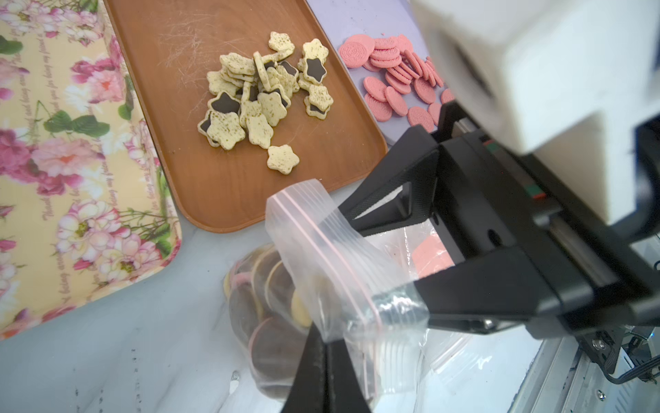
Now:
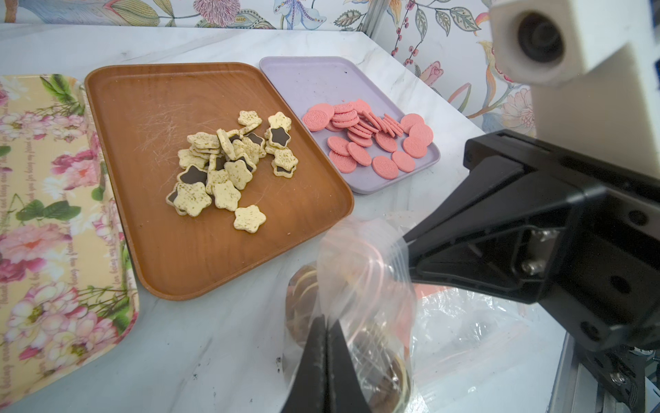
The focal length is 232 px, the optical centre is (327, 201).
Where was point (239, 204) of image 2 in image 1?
[272, 142]
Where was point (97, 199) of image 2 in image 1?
[125, 118]
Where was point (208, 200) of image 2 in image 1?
[242, 134]
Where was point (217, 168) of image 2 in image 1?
[250, 99]
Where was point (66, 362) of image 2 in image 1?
[118, 277]
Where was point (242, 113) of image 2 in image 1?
[274, 34]
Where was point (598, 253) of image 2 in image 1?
moved
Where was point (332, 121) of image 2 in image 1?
[371, 58]
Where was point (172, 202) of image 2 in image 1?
[205, 132]
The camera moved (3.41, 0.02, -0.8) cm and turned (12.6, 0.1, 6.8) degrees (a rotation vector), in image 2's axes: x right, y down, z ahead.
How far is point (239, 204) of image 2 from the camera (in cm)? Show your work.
Match in image 1: (272, 142)
Lens distortion: small
Corrected for the turn = (272, 142) rotated by (-12.6, -0.1, -6.8) degrees = (270, 201)
Parallax in x = 270 − 239 = 31 px
Pixels from centre = 270 − 327 = -57 px
Depth = (focal length × move right − pixels from centre × move ahead) ÷ parallax = (232 × 3.41 − (-57) × (-0.8)) ÷ 31 = (791.12 − 45.6) ÷ 31 = 745.52 ÷ 31 = 24.0 cm
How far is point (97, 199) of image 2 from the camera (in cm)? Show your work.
Match in image 1: (125, 118)
Lens distortion: small
Corrected for the turn = (125, 118) rotated by (-12.6, -0.1, -6.8) degrees = (127, 195)
Parallax in x = 127 − 97 = 30 px
Pixels from centre = 127 − 327 = -200 px
Depth = (focal length × move right − pixels from centre × move ahead) ÷ parallax = (232 × 3.41 − (-200) × (-0.8)) ÷ 30 = (791.12 − 160) ÷ 30 = 631.12 ÷ 30 = 21.0 cm
